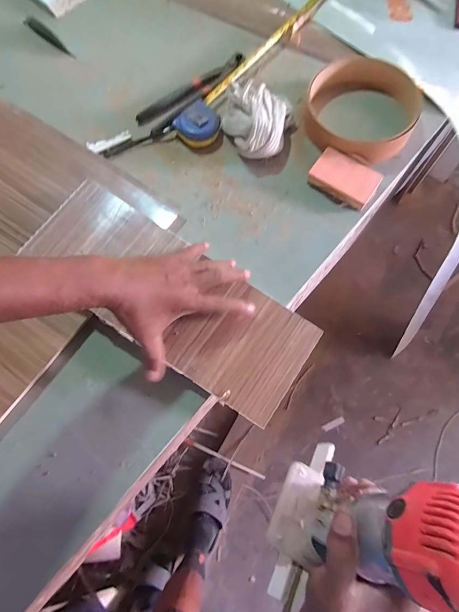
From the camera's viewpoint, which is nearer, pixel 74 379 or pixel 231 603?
pixel 74 379

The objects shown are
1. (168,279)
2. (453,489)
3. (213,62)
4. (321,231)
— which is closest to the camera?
(453,489)

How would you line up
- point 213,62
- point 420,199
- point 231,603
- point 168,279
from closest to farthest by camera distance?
point 168,279 < point 213,62 < point 231,603 < point 420,199

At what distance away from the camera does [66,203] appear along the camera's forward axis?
0.49m

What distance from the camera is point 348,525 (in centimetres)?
26.3

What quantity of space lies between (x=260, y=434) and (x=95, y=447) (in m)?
0.85

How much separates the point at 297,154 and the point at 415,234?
3.733 ft

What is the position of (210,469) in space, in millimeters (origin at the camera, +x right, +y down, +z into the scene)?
(-63, 547, 1113)

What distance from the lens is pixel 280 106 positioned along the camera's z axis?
54.6cm

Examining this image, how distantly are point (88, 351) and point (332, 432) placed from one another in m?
1.00

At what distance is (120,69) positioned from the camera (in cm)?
64.4

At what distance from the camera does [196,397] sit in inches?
17.46

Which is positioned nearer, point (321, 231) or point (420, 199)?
point (321, 231)

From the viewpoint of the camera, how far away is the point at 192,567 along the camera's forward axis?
0.86 meters

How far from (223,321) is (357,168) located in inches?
12.96

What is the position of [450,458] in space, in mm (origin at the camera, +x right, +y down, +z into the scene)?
(760, 525, 1123)

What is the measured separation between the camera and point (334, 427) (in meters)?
1.20

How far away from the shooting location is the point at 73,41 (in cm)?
67.9

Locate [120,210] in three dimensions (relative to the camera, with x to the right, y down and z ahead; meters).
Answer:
(-0.154, -0.134, 0.489)

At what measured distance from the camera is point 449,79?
25.64 inches

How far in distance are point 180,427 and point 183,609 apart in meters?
0.59

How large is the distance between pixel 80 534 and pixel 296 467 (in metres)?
0.27

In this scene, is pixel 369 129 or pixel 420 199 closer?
pixel 369 129
